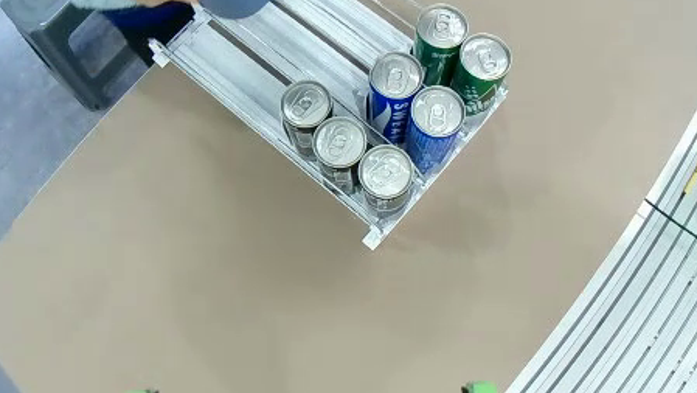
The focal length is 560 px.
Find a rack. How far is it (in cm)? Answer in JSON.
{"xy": [339, 16], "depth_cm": 68.2}
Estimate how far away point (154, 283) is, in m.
0.65
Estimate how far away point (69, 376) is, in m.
0.63
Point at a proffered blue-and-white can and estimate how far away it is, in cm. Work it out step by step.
Location: (398, 75)
Opposite edges: (370, 89), (410, 102)
Size in the image = √((410 − 370)² + (102 − 89)²) = 42 px
Physical size ≈ 4.0 cm
Depth = focal length × physical size / size in the image = 560 × 4.0 / 42 = 53.3 cm
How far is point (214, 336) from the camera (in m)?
0.63
